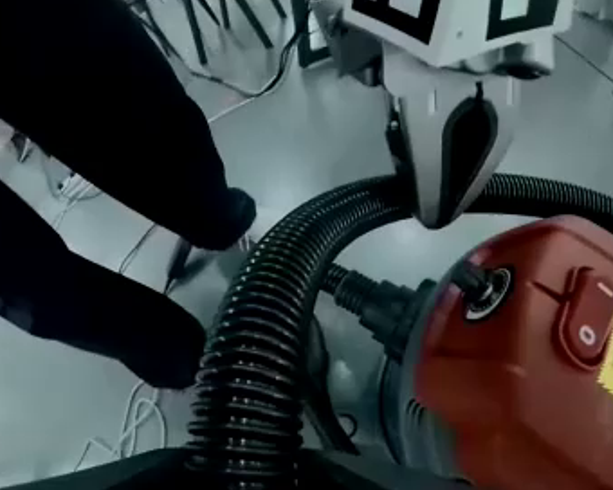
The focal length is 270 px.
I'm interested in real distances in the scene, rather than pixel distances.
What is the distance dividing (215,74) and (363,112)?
2.513ft

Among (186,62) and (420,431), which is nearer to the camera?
(420,431)

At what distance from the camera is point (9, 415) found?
50.4 cm

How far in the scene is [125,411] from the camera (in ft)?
1.63

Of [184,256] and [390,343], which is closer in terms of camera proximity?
[390,343]

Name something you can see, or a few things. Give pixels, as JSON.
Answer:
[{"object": "black ribbed hose", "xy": [253, 386]}, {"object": "red vacuum cleaner", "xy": [572, 366]}]

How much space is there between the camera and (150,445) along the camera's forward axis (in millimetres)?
448

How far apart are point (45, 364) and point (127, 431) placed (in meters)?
0.46

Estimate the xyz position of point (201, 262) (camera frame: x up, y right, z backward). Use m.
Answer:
(-0.039, -0.281, -0.700)

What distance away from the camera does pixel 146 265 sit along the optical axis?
725 mm

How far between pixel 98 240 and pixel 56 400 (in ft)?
1.89

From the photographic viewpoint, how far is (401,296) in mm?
282

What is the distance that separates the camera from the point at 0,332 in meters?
0.70

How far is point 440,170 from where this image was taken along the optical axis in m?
0.17

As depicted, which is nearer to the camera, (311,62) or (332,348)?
(332,348)

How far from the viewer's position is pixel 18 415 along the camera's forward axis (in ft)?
1.65

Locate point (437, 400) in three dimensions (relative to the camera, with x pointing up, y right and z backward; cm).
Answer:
(-10.5, 9.9, -17.1)

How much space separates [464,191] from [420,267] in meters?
0.44
